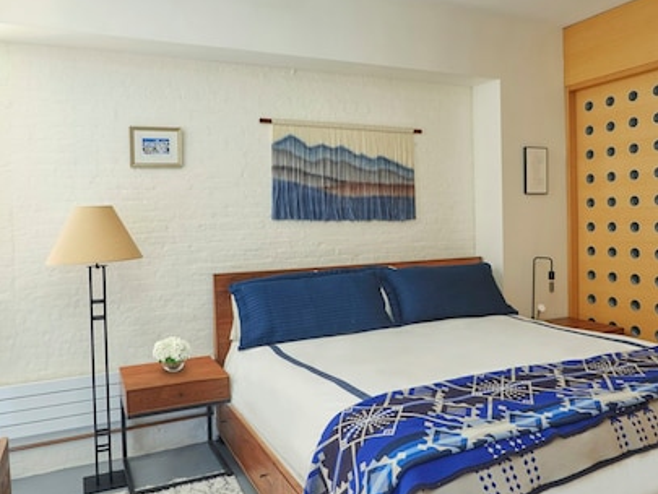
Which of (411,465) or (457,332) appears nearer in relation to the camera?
(411,465)

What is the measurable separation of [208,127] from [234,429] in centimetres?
177

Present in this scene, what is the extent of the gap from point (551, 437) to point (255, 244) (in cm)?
242

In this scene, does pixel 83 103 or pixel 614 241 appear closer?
pixel 83 103

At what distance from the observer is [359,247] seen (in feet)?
13.4

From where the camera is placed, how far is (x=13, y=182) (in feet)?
10.6

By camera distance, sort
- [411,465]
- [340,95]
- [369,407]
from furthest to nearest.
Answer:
[340,95] > [369,407] > [411,465]

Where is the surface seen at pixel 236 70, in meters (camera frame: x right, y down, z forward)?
(-0.56, -1.07, 3.72)

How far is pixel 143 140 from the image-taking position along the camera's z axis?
348 centimetres

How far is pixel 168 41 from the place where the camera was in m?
3.30

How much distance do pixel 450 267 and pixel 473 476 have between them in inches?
94.4

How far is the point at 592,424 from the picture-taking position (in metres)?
1.79

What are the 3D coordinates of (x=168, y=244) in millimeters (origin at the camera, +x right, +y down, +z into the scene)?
(-938, -10, 3549)

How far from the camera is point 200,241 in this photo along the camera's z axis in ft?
11.9

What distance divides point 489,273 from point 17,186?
2871 mm

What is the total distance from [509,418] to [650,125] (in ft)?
9.66

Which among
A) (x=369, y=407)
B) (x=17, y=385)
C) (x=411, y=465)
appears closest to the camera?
(x=411, y=465)

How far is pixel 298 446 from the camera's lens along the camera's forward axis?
7.11 ft

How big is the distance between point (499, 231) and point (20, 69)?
3121mm

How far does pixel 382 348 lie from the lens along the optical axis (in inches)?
116

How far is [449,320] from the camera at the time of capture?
3.61 meters

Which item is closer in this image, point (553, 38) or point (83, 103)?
point (83, 103)

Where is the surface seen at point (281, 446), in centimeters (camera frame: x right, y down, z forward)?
(-19, 80, 237)
